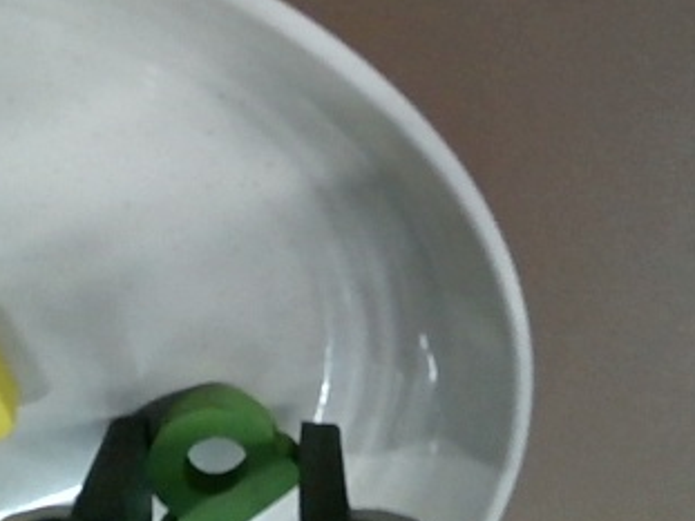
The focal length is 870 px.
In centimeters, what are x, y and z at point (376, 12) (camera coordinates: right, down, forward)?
(0.4, -3.8, 12.9)

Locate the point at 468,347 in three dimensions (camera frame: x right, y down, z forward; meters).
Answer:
(0.020, 0.014, 0.147)

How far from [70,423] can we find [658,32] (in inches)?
4.82

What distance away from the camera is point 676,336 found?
0.619 feet

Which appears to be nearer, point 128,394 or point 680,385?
point 128,394

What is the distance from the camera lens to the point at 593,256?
17.0 cm

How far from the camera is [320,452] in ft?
0.488

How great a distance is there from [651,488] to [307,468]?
0.364 ft

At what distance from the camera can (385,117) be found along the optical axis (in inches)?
4.53

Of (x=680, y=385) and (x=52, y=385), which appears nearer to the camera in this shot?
(x=52, y=385)

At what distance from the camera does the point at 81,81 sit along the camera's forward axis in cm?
11.7

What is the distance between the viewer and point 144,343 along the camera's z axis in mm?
150

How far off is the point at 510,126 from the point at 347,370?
0.172ft

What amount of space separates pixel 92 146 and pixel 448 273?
58mm

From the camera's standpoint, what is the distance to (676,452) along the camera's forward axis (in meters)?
0.213

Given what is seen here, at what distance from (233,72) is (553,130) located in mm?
61

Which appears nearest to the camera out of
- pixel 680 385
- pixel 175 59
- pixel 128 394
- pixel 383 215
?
pixel 175 59

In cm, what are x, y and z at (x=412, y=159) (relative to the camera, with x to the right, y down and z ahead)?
(0.9, -1.4, 12.1)

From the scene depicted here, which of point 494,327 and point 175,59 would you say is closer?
point 175,59

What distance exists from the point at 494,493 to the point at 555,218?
0.050 m

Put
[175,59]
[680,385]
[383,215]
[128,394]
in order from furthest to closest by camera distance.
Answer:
[680,385] > [128,394] > [383,215] > [175,59]

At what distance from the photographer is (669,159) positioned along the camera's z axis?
160 millimetres

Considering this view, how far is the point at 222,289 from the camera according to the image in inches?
5.75
